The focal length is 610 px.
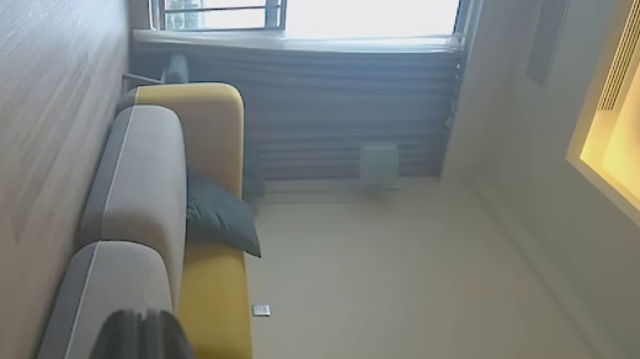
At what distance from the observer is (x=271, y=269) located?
3.37m

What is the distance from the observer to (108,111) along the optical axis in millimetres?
2758

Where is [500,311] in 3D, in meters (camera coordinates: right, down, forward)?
(0.919, 0.707, 3.439)

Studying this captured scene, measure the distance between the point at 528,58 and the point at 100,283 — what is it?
3.52m

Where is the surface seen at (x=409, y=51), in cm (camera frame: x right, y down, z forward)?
(53.3, -82.2, 429.6)

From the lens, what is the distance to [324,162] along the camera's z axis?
4.44 metres

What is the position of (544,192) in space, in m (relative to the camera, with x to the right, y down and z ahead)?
(1.313, 0.098, 4.117)

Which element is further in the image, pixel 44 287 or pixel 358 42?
pixel 358 42

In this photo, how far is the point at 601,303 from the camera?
11.602 ft

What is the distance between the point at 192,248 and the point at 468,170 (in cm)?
260.1

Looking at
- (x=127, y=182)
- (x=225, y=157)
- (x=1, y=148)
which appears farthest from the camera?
(x=225, y=157)

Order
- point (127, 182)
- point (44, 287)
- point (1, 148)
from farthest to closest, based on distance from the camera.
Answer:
point (127, 182) → point (44, 287) → point (1, 148)

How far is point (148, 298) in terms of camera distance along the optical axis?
5.428ft

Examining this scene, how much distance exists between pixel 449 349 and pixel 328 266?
31.26 inches

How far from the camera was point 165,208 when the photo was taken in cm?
213.3

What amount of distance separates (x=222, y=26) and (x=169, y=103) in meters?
1.32

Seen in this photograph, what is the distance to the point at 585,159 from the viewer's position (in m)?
3.86

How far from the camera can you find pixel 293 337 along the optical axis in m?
2.88

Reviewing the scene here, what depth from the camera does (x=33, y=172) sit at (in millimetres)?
1543

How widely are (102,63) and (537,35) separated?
9.408 ft

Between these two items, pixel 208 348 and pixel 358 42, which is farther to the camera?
pixel 358 42

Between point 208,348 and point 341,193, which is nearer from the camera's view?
point 208,348

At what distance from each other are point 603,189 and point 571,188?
276mm
